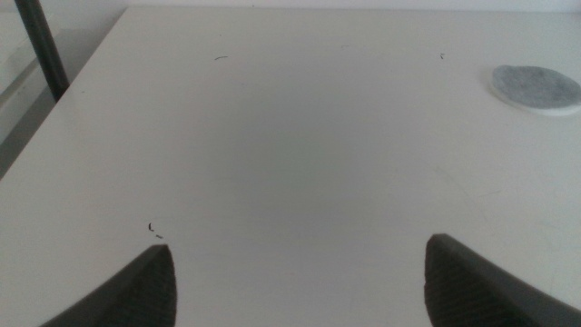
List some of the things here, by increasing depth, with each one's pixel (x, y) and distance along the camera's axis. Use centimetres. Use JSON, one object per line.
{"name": "black metal pole", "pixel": [33, 17], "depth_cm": 36.4}
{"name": "gray round pad", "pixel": [534, 87], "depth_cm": 41.1}

